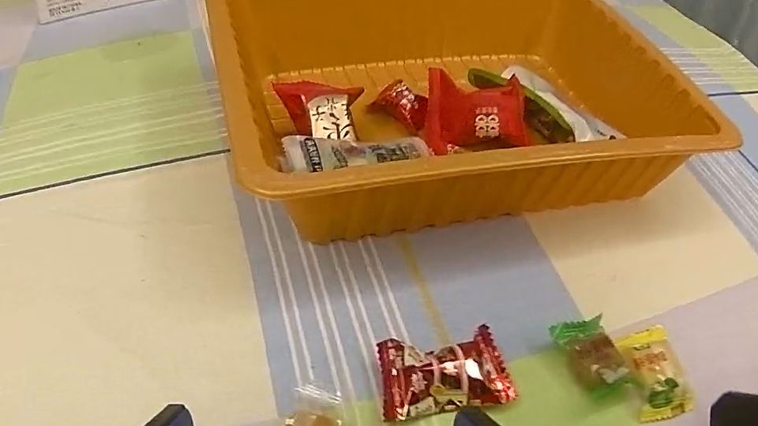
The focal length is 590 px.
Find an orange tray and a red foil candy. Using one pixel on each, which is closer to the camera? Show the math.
Orange tray: at (369, 28), depth ≈ 37.9 cm
Red foil candy: at (469, 373), depth ≈ 22.3 cm
Depths: 22.3 < 37.9
Closer to the camera: red foil candy
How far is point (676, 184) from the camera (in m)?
0.329
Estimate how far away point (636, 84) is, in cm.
32.7
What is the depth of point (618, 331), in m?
0.254
